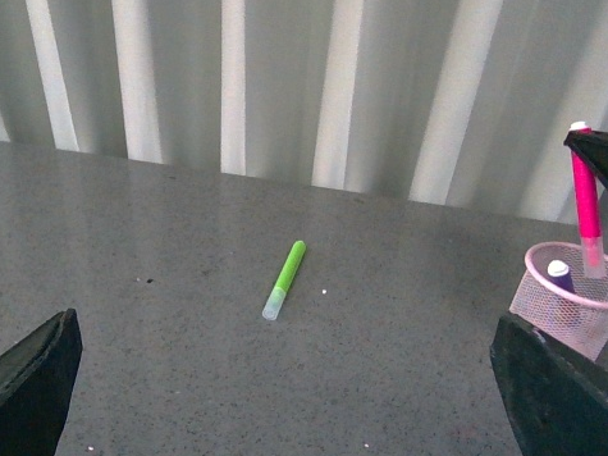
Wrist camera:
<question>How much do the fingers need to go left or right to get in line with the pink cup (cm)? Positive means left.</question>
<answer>-26.9</answer>
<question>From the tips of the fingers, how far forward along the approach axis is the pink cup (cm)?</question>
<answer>24.2</answer>
